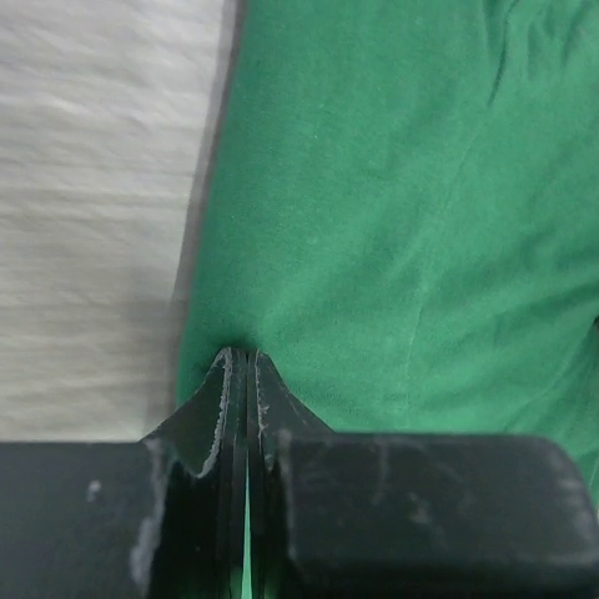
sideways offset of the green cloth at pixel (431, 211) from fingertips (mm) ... 64 to the right
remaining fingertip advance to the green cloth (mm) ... 49
